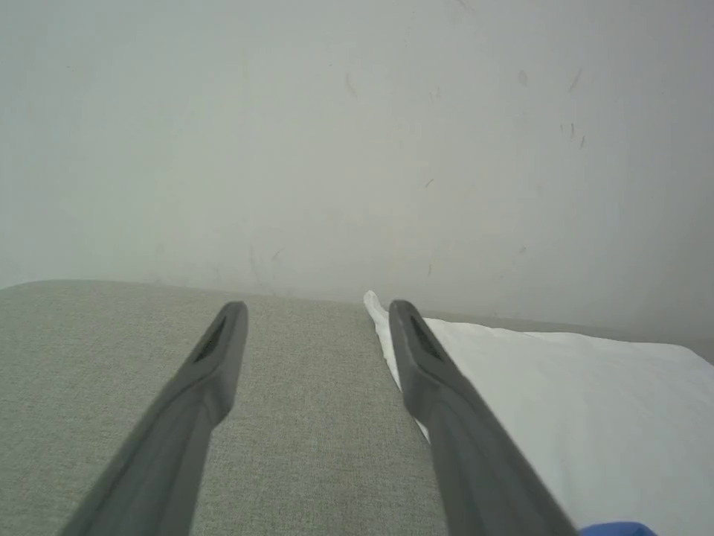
Q: please estimate depth for the garment at pixel 600,416
A: 29.6 centimeters.
Q: I'm trying to tell which is farther from the camera, the pale wall at pixel 334,134 or the surface at 10,406.
A: The pale wall at pixel 334,134.
Q: Camera-to-surface at 47,173 range?
A: 45.9 centimeters.
Q: Could you estimate how far the surface at 350,261 is from the camera?
A: 54.1 centimeters.
Q: Report the depth value at the surface at 664,287.
A: 57.7 centimeters.
Q: The surface at 188,45 — depth?
A: 39.3 centimeters.
Q: Depth ordering question: the surface at 491,77 in front of the surface at 478,279 relative to the camera?
A: Yes.
Q: What's the distance between the surface at 47,173 and the garment at pixel 600,416?
A: 67.6 centimeters.
